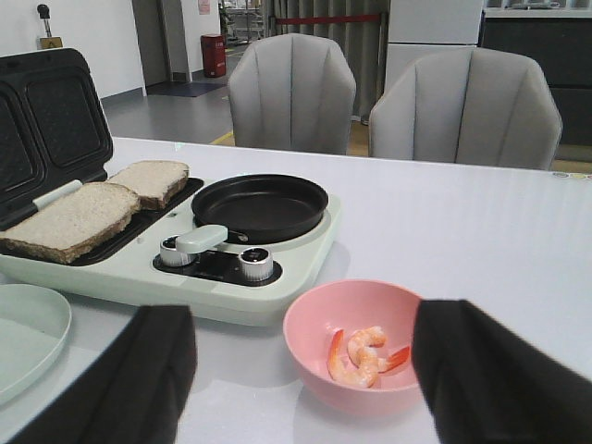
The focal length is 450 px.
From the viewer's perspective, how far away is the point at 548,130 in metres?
1.10

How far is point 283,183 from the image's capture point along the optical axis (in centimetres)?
60.7

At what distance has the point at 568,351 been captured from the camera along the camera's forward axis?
16.57 inches

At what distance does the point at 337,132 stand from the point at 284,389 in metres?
1.45

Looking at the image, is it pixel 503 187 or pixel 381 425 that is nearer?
pixel 381 425

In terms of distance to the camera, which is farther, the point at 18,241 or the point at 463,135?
the point at 463,135

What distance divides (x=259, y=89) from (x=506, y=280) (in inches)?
56.28

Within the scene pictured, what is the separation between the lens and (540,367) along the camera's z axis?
0.238 feet

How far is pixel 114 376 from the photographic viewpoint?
0.08 metres

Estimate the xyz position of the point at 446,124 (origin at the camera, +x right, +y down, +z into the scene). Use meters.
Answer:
(0.431, -0.245, 1.292)

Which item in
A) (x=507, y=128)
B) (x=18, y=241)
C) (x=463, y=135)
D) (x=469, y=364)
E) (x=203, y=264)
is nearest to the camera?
(x=469, y=364)

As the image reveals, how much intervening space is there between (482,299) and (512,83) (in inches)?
35.44

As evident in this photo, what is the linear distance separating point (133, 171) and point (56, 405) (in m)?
0.62

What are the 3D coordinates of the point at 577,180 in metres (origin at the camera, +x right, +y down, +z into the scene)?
(0.487, -0.052, 0.788)

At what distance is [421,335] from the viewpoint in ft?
0.32

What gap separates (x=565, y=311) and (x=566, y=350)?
6.4 cm

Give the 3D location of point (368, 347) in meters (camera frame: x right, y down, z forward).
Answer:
(0.065, 0.117, 0.393)

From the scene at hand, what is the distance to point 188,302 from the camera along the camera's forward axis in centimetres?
42.4

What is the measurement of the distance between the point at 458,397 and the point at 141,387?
52 mm

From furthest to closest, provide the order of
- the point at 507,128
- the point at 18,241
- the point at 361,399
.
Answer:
the point at 507,128 → the point at 18,241 → the point at 361,399

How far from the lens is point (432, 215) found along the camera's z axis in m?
0.68

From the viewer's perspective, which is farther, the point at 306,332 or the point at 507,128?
the point at 507,128

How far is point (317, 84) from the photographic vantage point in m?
1.77
